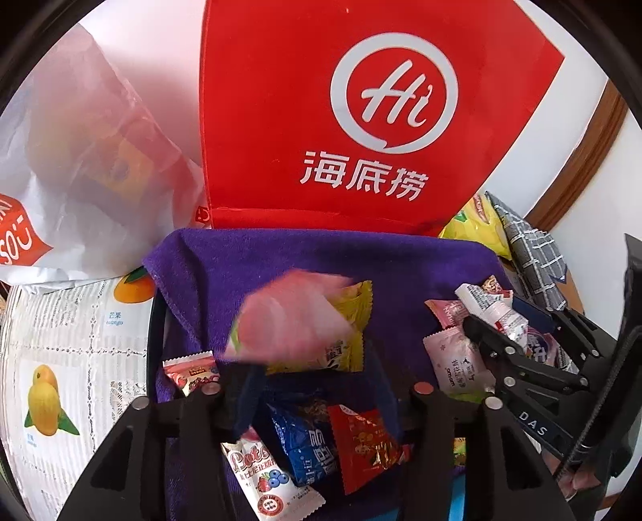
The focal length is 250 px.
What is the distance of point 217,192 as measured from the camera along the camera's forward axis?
0.155m

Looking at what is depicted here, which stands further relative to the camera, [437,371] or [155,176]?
[437,371]

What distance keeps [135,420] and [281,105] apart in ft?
0.512

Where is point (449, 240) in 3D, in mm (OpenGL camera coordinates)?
(142, 41, -234)

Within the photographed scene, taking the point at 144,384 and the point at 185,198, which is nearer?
the point at 144,384

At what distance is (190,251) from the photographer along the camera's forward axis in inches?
6.58

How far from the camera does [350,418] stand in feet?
0.403

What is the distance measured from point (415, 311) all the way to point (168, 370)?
0.202 meters

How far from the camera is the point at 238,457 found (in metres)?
0.099

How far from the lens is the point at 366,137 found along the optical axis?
0.437 ft

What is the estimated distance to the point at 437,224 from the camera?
0.698ft

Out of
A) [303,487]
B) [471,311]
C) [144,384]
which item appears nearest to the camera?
[303,487]

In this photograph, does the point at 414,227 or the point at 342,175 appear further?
the point at 414,227

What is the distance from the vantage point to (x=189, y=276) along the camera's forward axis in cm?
16.2

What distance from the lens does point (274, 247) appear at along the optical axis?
18.8cm

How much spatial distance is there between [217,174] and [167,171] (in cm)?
5.4

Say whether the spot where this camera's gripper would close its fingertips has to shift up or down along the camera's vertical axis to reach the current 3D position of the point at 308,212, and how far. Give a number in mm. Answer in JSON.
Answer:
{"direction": "up", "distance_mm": 85}

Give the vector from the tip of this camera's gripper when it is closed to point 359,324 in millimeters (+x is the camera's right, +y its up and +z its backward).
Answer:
(26, 7, -13)

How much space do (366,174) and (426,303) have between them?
125 millimetres

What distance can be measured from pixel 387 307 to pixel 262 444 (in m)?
0.150

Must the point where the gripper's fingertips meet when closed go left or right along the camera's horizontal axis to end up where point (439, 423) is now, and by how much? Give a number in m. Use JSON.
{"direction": "right", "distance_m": 0.035}

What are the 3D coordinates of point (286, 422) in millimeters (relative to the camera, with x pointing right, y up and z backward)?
(-17, -80, -120)

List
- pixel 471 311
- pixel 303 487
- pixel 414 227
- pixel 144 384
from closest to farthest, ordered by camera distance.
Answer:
pixel 303 487 < pixel 144 384 < pixel 471 311 < pixel 414 227

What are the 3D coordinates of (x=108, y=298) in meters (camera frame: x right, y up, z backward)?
(-0.176, -0.017, -0.152)

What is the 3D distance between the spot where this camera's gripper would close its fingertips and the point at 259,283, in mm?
82

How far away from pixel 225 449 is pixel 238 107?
0.604ft

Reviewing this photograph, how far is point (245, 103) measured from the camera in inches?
4.11
